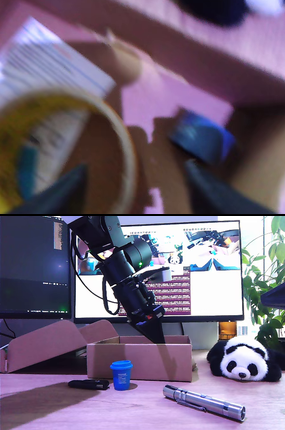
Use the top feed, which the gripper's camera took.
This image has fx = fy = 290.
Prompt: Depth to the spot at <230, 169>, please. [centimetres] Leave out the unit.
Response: 18.0

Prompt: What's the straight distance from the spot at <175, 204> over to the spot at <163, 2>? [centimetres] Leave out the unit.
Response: 13.7

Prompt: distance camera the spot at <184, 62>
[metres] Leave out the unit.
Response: 0.167

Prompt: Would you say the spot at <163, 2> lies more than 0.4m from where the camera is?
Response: no

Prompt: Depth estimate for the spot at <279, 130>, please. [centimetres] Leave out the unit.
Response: 14.6

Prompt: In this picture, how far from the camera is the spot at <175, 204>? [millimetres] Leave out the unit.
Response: 179

